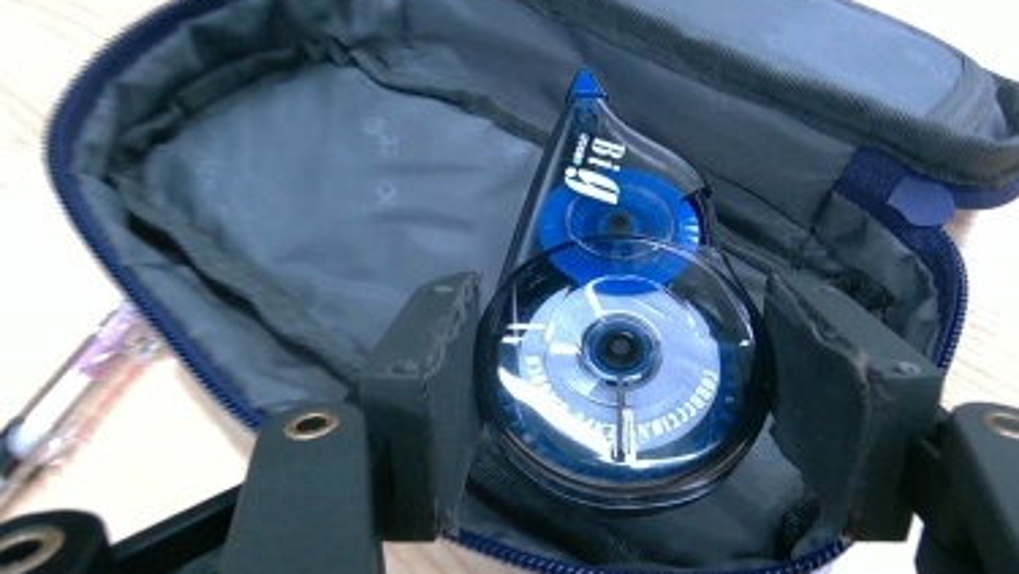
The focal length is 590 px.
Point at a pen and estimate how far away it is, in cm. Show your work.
Pixel: (58, 417)
Edge pixels: (43, 385), (89, 428)
Apparent span = √((89 − 43)² + (428 − 385)²) = 63 px
Actual span ≈ 1.6 cm
Depth = focal length × actual span ÷ apparent span = 590 × 1.6 ÷ 63 = 15.0 cm
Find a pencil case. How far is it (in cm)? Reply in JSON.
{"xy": [297, 134], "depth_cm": 18.6}
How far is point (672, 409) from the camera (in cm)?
8.6
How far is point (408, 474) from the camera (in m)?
0.07
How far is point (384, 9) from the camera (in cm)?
19.5
